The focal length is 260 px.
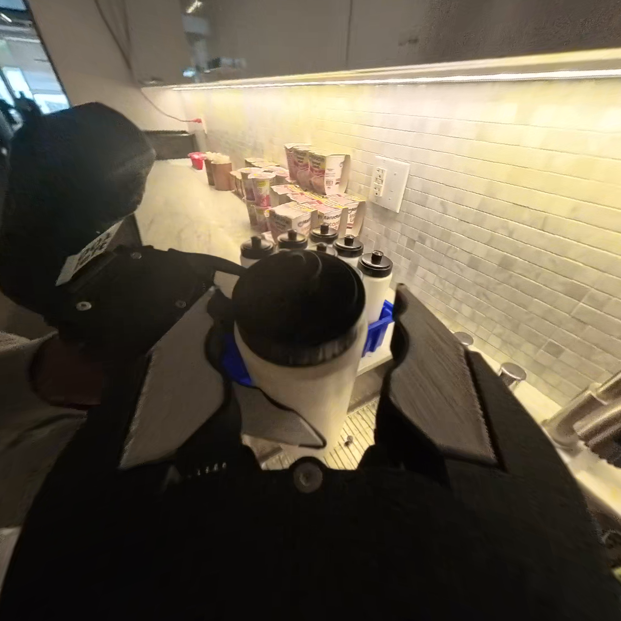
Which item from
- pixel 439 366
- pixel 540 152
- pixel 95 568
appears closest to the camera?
pixel 95 568

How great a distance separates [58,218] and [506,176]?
613 mm

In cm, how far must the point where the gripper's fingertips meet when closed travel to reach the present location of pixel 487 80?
55.4

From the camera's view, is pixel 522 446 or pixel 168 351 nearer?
pixel 522 446

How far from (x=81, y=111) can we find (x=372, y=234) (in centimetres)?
77.1

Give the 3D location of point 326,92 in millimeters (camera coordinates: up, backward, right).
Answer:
(647, -775, 48)

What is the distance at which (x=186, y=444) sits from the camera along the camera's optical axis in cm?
6.1

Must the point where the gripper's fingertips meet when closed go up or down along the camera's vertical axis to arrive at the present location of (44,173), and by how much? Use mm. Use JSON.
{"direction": "up", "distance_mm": 29}

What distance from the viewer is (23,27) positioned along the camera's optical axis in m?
2.932

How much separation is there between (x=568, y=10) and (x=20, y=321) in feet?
8.792

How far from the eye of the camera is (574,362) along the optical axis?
465 mm

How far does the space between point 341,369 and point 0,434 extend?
220 mm

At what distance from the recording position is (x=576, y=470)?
1.355 feet

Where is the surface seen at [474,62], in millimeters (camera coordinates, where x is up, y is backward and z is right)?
(193, -203, 128)

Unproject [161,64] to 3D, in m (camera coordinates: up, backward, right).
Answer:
(1.995, -2.116, -1.207)

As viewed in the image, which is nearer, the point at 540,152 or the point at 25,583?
the point at 25,583

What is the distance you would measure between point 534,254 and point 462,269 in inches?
5.32

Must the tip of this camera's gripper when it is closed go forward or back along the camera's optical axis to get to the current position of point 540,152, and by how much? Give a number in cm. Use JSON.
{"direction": "forward", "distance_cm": 26.5}

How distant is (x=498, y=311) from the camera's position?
21.63 inches

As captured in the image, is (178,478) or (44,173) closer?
(178,478)

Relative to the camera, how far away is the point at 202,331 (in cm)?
9.7

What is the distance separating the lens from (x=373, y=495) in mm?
49

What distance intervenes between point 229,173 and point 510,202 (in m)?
1.461

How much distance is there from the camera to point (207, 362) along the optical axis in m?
0.084

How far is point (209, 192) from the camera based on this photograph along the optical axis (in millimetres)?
1526

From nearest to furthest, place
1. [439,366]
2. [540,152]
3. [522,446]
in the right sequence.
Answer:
[522,446], [439,366], [540,152]

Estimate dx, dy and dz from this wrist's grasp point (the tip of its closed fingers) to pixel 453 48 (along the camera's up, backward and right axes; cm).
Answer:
(19.0, -5.1, 11.2)
